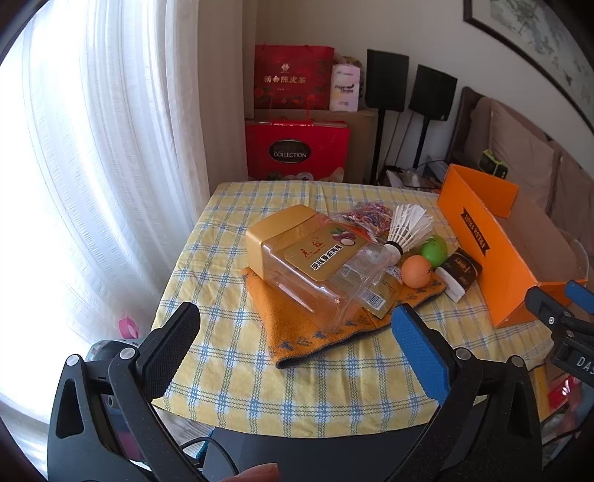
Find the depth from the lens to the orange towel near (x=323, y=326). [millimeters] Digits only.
197
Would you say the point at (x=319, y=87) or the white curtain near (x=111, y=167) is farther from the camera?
point at (x=319, y=87)
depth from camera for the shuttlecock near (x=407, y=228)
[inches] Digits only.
10.2
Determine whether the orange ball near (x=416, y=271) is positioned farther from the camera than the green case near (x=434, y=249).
No.
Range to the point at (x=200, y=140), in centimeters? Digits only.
34.1
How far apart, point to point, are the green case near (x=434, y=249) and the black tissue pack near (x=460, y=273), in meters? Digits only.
0.049
